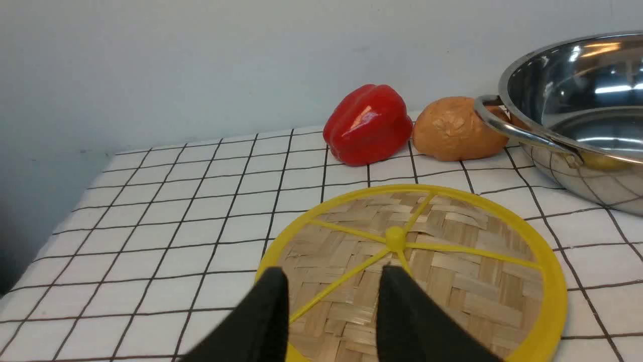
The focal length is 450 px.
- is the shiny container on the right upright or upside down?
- upright
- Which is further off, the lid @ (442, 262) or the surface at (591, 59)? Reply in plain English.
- Of the lid @ (442, 262) and the surface at (591, 59), the one with the larger depth is the surface at (591, 59).
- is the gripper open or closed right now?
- it's open, with a gap between its two dark fingers.
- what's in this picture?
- a round woven lid with a yellow rim sits on a white tiled counter, with a red pepper, a brown potato-like item and a shiny metal bowl behind it.
